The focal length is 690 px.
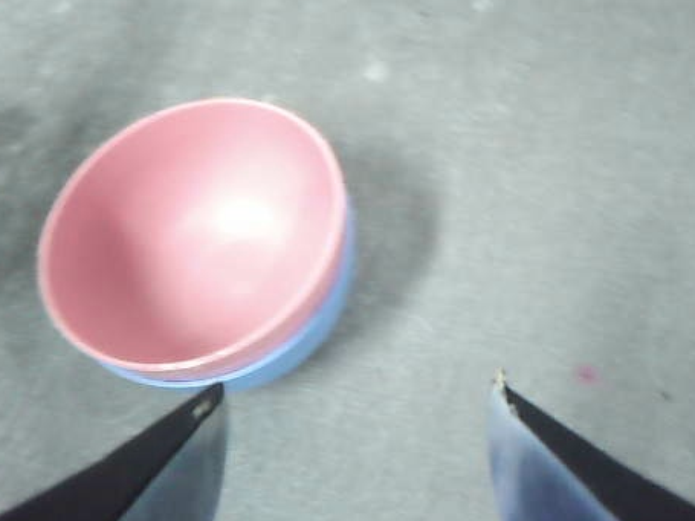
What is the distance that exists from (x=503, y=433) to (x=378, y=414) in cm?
24.2

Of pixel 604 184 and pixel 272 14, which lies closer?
pixel 604 184

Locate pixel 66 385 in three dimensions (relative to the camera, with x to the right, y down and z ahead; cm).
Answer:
(-16.0, 7.2, 39.7)

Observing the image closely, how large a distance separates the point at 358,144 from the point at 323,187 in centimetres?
10.0

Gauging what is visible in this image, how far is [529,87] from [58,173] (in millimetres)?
319

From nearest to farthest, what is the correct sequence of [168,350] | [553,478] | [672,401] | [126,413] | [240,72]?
[553,478], [672,401], [168,350], [126,413], [240,72]

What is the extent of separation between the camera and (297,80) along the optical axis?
0.475m

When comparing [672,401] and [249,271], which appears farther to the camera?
[249,271]

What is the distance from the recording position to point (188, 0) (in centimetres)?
53.6

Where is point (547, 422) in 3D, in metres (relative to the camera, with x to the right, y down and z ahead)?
(0.033, 0.026, 0.112)

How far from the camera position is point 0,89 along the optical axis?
1.735 feet

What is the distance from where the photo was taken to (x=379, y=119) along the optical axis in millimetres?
445

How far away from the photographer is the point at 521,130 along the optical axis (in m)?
0.419

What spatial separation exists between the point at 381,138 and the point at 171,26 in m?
0.203

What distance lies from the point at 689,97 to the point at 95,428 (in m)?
0.390

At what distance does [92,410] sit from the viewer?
1.268 feet

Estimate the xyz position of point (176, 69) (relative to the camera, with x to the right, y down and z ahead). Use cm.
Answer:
(-12.4, -13.8, 50.3)

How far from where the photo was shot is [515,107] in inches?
16.87

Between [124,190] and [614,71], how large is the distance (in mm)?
300

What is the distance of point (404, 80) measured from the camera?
1.499 ft

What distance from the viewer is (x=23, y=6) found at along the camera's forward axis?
0.571 m

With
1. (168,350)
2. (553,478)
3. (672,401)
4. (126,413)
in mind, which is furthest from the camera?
(126,413)

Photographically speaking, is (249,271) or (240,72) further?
(240,72)
